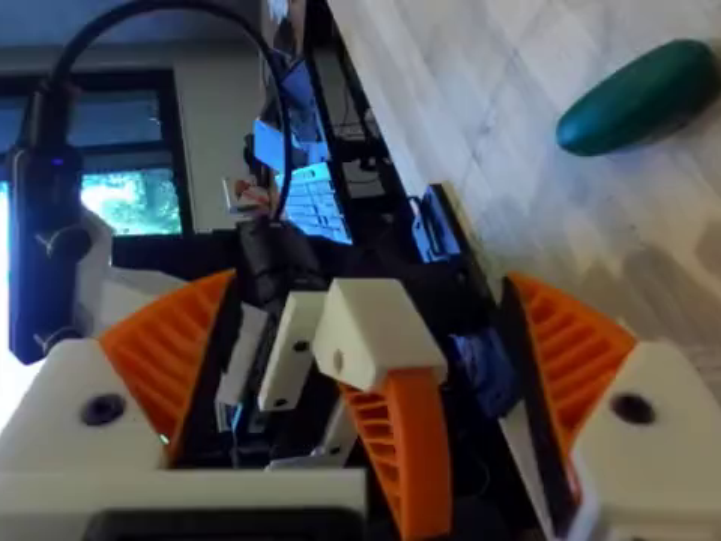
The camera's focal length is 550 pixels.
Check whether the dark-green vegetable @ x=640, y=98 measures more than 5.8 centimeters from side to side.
No.
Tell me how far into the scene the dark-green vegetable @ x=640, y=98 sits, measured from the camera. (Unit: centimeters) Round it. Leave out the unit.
24
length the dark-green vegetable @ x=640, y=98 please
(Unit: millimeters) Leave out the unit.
75
